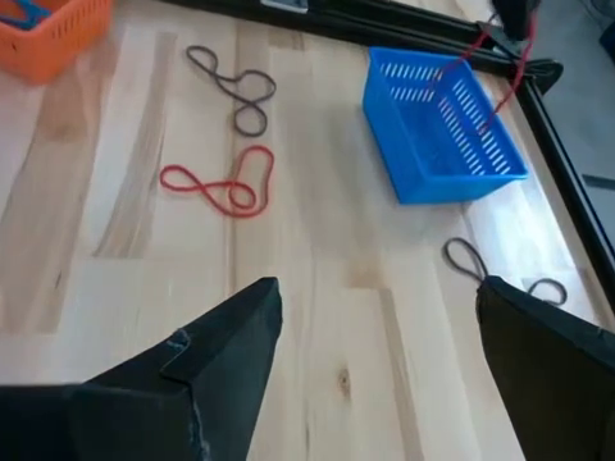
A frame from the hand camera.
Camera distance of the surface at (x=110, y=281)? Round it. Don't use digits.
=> twenty-seven centimetres
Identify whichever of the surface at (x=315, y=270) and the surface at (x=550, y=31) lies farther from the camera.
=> the surface at (x=550, y=31)
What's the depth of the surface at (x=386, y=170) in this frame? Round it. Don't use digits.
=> thirty-eight centimetres
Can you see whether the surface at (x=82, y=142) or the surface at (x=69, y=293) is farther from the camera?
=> the surface at (x=82, y=142)
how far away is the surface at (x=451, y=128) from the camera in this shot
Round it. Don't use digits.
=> forty-two centimetres
